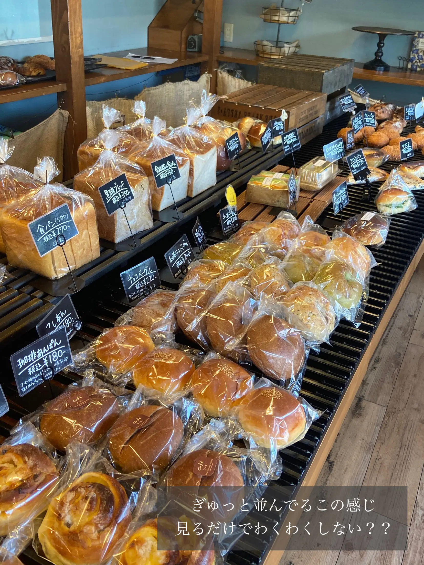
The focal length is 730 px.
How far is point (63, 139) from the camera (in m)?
2.04
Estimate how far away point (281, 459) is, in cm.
114.4
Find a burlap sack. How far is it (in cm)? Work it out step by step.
Location: (173, 99)
Edge pixels: (126, 121), (210, 85)
Size in pixels = sqrt((210 - 126)^2 + (121 - 85)^2) = 91 px
Real size ≈ 32.7 cm
Depth = focal length * real size / size in pixels = 730 * 32.7 / 91 = 262.3 cm
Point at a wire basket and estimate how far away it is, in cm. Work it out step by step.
Location: (275, 48)
Edge pixels: (255, 48), (298, 49)
Size in pixels = sqrt((298 - 255)^2 + (49 - 48)^2) = 43 px
Real size ≈ 18.7 cm
Depth = focal length * real size / size in pixels = 730 * 18.7 / 43 = 317.5 cm
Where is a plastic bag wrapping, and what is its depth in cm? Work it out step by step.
Location: (79, 413)
Edge pixels: (16, 429), (128, 393)
Size in pixels = sqrt((128 - 16)^2 + (429 - 393)^2) = 118 px
Real size ≈ 18.4 cm
Depth = focal length * real size / size in pixels = 730 * 18.4 / 118 = 113.8 cm
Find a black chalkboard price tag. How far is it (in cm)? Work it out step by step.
Location: (41, 360)
Edge pixels: (16, 383), (66, 337)
Size in pixels = sqrt((66 - 16)^2 + (383 - 337)^2) = 68 px
Real size ≈ 10.8 cm
Depth = focal length * real size / size in pixels = 730 * 10.8 / 68 = 115.9 cm
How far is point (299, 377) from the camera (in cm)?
125.2
